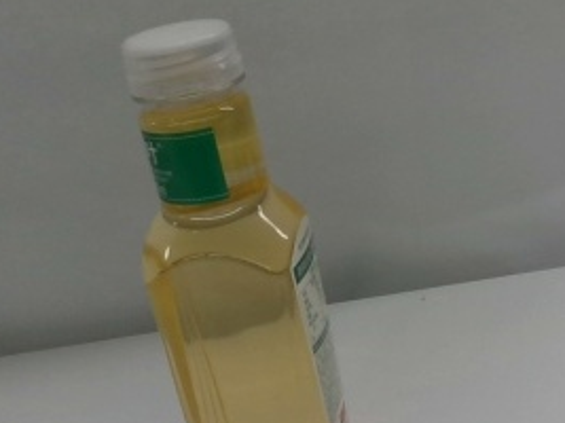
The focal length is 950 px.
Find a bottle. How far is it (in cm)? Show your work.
Position in the image: (227, 252)
Endpoints: (150, 295), (313, 261)
Size in pixels = sqrt((313 - 150)^2 + (295 - 261)^2) = 167 px
Actual size ≈ 6.0 cm
Depth = focal length * actual size / size in pixels = 950 * 6.0 / 167 = 34.1 cm
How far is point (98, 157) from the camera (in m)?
0.550
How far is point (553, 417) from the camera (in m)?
0.441
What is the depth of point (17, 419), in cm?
51.8
